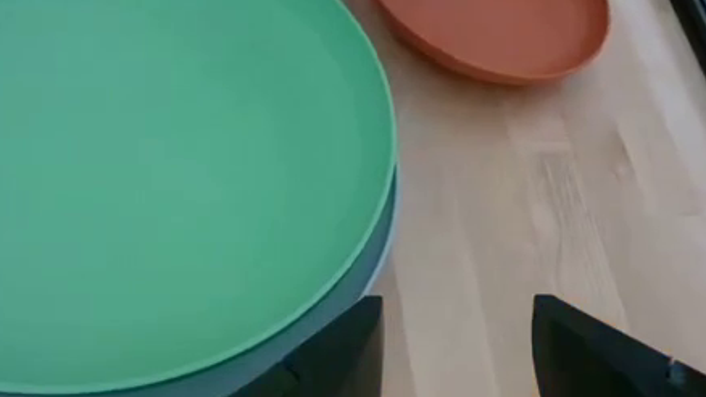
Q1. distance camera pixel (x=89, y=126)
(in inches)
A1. Close to 10.1 in.

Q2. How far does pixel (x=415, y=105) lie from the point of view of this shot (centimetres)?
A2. Approximately 33.1 cm.

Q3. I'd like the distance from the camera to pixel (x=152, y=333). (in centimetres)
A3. Depth: 21.2 cm.

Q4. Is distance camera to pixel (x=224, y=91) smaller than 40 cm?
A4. Yes

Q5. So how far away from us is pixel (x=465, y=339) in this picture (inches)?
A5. Close to 10.4 in.

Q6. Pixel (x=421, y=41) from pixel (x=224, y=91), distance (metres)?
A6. I'd say 0.124 m.

